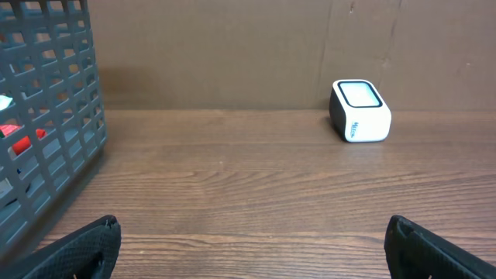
How far does the TCP still need to travel forward to reach the level of the white barcode scanner? Tell me briefly. 36.3 cm or so.
How far is the white barcode scanner displaced sideways from the gripper fingers? Reply in plain English. 20.0 cm to the right to line up with the white barcode scanner.
